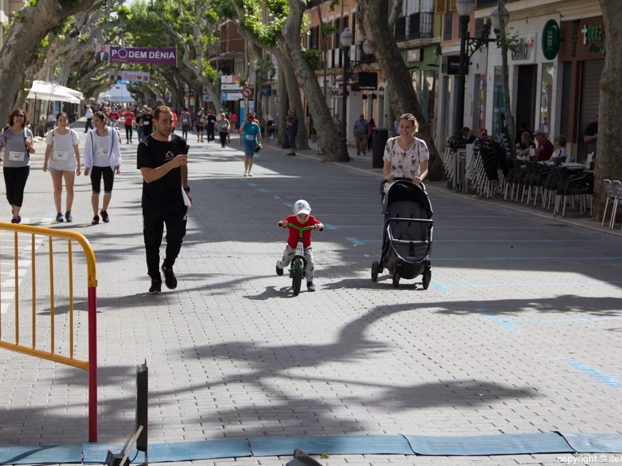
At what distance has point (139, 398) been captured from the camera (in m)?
4.53

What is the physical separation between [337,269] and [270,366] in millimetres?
4778

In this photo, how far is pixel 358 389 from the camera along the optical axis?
261 inches

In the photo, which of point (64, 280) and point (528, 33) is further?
point (528, 33)

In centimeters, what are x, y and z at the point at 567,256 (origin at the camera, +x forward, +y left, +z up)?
(1354, -330, -30)

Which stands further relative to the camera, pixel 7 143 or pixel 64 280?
pixel 7 143

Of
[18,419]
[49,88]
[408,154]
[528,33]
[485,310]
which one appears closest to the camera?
[18,419]

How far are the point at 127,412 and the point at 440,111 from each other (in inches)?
1419

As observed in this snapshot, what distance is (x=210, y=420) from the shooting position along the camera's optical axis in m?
5.86

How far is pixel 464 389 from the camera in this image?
6.67 m

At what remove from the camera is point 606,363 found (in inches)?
296

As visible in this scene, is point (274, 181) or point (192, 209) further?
point (274, 181)

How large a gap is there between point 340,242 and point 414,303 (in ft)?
14.9

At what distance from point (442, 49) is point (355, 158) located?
5.92 meters

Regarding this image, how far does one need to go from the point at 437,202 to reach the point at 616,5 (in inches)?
240

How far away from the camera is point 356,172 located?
3109 centimetres

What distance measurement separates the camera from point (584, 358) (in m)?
7.66

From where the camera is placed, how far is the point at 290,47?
37067 millimetres

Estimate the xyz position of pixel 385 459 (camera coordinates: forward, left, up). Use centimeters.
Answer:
(526, -37, -113)

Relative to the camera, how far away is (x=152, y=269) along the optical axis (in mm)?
9899

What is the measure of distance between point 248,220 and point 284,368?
954 centimetres

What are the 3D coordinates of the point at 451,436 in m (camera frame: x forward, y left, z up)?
(5.67, -0.76, -1.10)

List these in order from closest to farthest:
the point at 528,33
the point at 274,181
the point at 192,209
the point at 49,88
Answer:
the point at 192,209
the point at 274,181
the point at 528,33
the point at 49,88
